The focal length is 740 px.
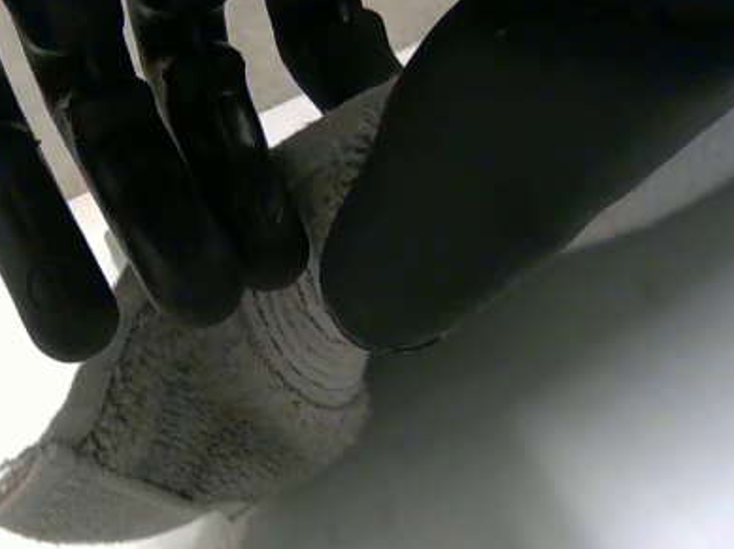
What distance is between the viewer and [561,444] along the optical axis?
0.207 m

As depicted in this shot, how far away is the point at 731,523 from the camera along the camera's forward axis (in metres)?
0.173

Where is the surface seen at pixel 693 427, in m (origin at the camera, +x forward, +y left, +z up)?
(0.200, -0.085, -0.040)

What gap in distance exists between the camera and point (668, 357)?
0.225 meters

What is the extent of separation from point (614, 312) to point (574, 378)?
3.5 centimetres

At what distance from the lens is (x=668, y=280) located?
0.258 meters

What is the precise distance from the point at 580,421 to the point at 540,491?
0.027 metres

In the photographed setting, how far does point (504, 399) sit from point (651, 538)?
2.54 inches

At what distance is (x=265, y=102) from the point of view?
0.705 meters

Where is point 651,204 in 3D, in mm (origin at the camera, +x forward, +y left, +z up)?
(293, -106, 25)

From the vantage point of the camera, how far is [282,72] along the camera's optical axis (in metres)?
0.698

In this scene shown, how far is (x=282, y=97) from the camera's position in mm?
705

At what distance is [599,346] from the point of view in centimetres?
23.8

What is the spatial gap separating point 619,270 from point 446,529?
123 millimetres

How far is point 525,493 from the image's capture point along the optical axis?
0.196 meters

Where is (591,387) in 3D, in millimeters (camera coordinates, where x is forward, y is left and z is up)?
(223, -65, -34)
